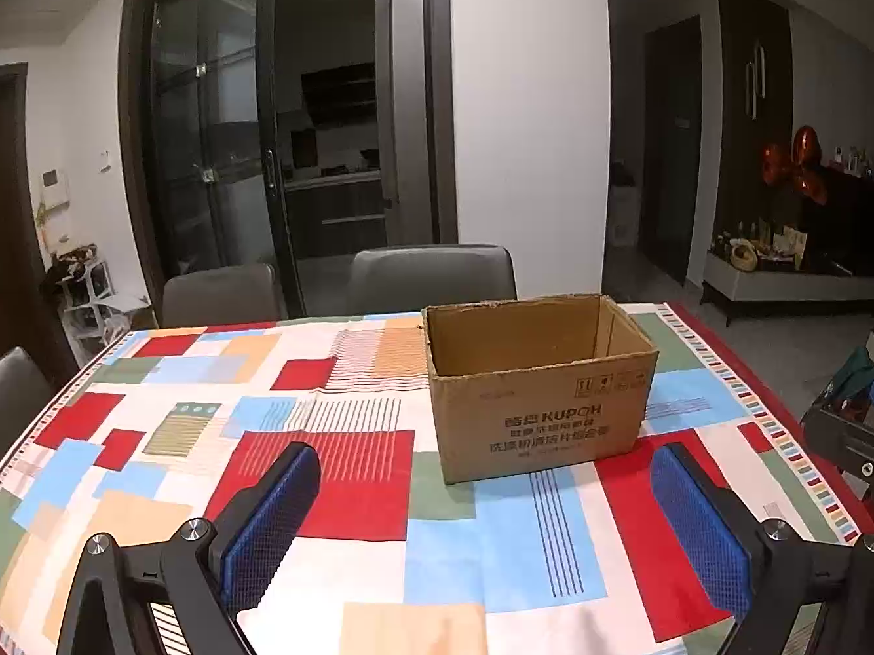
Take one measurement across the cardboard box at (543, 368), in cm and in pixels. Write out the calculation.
Actual size ≈ 20.3 cm
Edges: (535, 299), (555, 466)
Size in the image = √((555 - 535)² + (466 - 299)²) = 168 px
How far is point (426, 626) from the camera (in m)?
0.276
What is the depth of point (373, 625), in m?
0.272
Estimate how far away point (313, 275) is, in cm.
312.1
